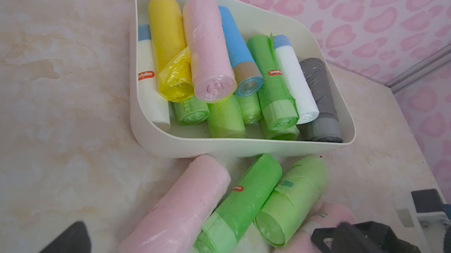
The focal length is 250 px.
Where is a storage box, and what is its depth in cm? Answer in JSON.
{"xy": [185, 141], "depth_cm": 26.4}
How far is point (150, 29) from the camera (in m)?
0.344
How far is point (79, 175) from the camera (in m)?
0.270
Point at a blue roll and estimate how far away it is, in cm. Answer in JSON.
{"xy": [246, 71], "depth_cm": 34.7}
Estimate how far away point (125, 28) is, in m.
0.400
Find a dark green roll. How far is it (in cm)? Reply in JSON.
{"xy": [276, 101], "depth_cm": 35.3}
